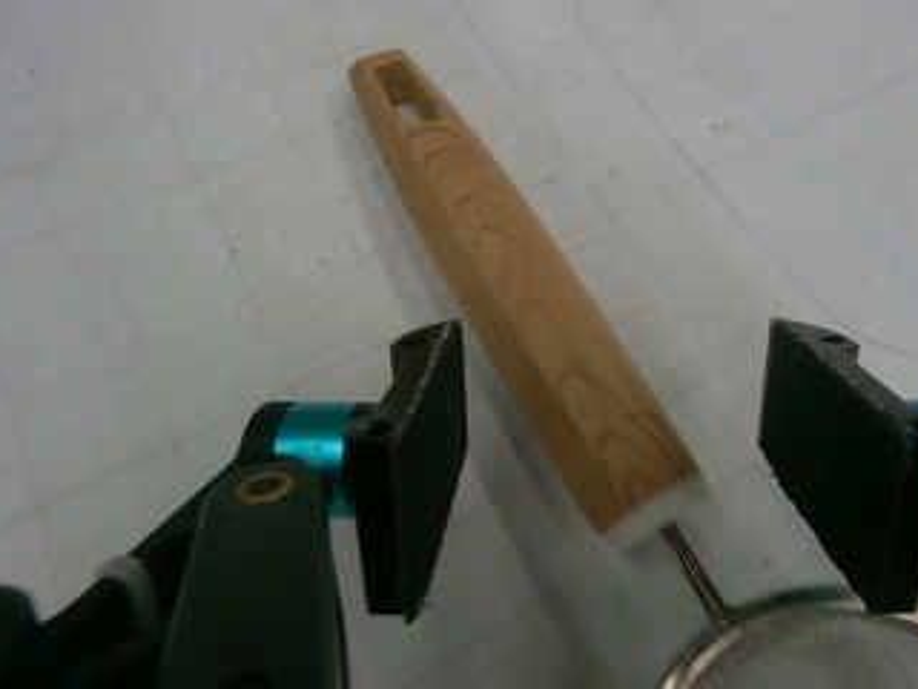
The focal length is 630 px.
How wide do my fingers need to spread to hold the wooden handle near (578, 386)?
2.2 cm
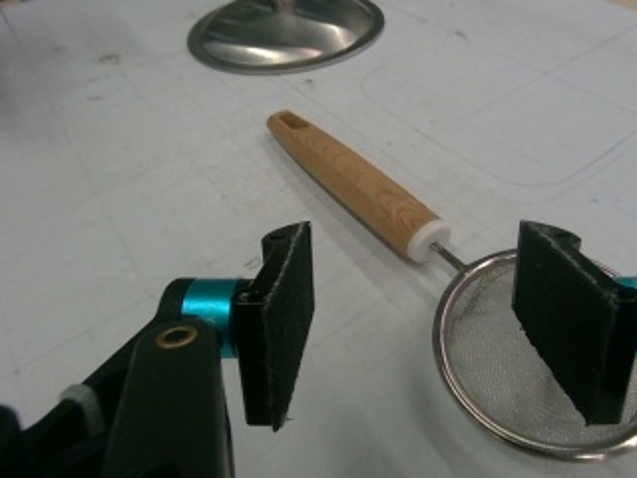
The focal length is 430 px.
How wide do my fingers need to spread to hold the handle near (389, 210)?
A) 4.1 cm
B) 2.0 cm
B) 2.0 cm
